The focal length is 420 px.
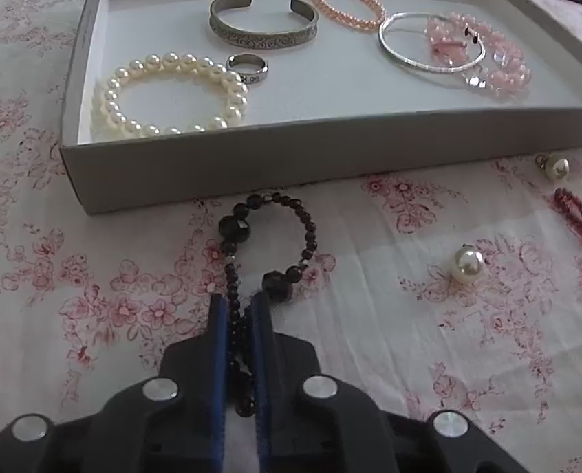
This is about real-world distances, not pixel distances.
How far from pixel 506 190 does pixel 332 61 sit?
11.5 cm

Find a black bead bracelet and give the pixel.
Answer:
(287, 230)

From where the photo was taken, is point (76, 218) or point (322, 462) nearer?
point (322, 462)

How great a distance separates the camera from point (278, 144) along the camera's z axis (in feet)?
0.455

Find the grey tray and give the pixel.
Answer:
(309, 151)

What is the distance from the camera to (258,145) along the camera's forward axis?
0.137 meters

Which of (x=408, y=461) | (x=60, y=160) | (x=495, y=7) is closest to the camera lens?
(x=408, y=461)

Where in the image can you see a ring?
(248,67)

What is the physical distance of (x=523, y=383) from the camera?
0.409ft

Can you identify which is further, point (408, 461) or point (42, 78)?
point (42, 78)

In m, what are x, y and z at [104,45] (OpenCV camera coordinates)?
(-0.106, -0.110, 0.209)

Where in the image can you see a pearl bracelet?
(168, 96)

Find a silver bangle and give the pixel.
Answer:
(431, 53)

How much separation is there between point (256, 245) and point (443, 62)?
6.84 inches

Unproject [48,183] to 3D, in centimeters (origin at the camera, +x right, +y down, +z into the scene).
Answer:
(-9.8, -2.1, 15.1)

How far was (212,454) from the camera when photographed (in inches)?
2.62

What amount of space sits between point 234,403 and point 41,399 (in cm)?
5.8

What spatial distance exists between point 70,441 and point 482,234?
0.157 metres

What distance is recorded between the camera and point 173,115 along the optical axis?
6.92 inches

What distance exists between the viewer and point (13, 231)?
0.445 feet

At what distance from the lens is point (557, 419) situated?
11.7cm

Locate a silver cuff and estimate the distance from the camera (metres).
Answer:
(263,27), 0.233 metres

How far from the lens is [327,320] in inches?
5.24
